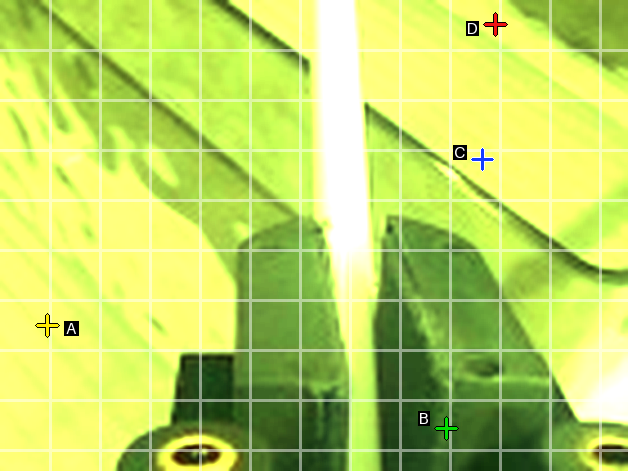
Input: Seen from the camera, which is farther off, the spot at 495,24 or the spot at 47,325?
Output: The spot at 495,24.
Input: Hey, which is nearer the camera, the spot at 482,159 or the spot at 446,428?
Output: The spot at 446,428.
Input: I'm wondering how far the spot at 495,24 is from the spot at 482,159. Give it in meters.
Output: 0.072 metres.
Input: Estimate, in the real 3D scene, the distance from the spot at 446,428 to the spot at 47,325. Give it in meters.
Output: 0.181 metres.
